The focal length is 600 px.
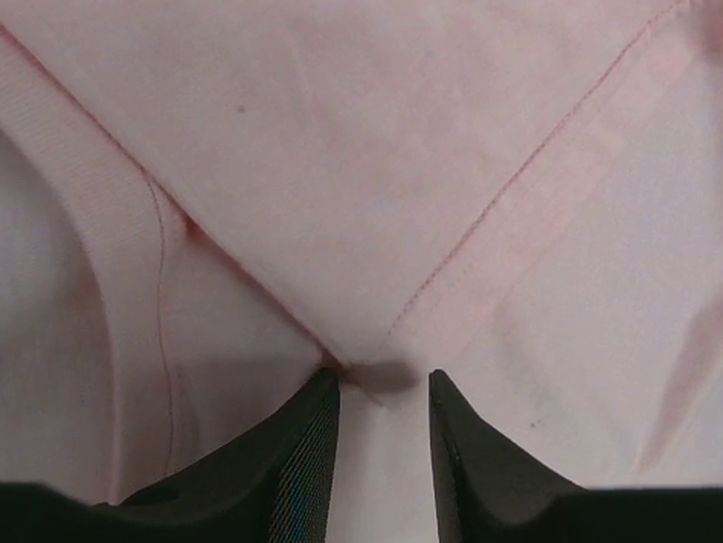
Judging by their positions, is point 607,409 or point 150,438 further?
point 607,409

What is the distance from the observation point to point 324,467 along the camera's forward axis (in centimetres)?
11.6

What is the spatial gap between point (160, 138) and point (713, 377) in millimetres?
225

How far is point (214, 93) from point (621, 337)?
0.153 meters

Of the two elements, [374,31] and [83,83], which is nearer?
[83,83]

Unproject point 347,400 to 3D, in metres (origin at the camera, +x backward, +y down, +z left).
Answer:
(-0.155, 0.034, 0.004)

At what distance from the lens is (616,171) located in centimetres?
18.0

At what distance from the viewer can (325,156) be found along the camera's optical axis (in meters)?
0.138

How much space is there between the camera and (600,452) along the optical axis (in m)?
0.211

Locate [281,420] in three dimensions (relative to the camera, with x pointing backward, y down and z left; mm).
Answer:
(-108, 27, 14)

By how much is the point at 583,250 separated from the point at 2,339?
6.01 inches

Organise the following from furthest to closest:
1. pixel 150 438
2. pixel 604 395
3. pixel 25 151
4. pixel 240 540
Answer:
1. pixel 604 395
2. pixel 150 438
3. pixel 25 151
4. pixel 240 540

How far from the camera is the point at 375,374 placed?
157mm

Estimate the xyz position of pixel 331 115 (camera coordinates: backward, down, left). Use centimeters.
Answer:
(-13.6, -3.5, 0.6)

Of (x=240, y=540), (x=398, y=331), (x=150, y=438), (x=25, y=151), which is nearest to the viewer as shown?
(x=240, y=540)

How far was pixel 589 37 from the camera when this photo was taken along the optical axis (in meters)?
0.163

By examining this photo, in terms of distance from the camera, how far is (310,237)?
0.460 ft

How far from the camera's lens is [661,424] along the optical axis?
225 millimetres

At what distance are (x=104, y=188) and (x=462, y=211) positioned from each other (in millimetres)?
86

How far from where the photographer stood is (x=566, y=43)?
160 mm

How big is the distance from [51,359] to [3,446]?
2.0 centimetres

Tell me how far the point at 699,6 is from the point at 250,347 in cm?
16.7

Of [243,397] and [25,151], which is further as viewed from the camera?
[243,397]
